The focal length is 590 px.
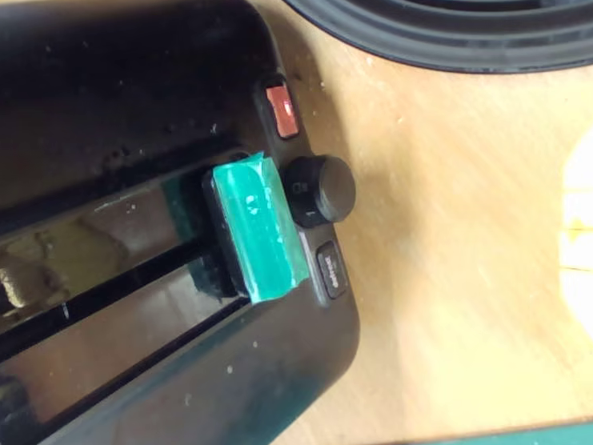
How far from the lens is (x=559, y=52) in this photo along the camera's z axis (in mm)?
268

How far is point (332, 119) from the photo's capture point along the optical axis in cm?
36.6

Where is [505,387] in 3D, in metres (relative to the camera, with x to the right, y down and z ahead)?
(0.117, 0.093, 0.345)

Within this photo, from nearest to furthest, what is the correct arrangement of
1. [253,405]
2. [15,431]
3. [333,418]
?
[15,431] → [253,405] → [333,418]

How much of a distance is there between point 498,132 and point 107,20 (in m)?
0.195

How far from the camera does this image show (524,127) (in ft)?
0.981

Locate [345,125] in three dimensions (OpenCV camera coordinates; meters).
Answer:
(0.029, -0.059, 0.362)

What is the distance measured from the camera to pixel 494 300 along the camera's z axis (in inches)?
13.14

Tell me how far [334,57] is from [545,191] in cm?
13.8

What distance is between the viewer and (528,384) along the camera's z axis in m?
0.335

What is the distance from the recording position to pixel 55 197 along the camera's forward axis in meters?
0.220

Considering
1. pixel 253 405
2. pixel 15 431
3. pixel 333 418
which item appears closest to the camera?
pixel 15 431

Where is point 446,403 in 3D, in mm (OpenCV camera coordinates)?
(92, 112, 373)

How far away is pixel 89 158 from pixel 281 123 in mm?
122

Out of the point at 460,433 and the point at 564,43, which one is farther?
the point at 460,433

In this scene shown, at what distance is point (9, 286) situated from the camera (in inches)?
8.01

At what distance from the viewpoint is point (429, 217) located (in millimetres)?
344

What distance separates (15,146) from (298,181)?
14.6 centimetres

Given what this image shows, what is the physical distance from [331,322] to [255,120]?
0.122 m

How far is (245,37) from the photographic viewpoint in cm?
31.9

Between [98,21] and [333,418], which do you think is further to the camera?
[333,418]

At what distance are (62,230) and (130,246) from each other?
0.031 m

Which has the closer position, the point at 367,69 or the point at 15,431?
the point at 15,431
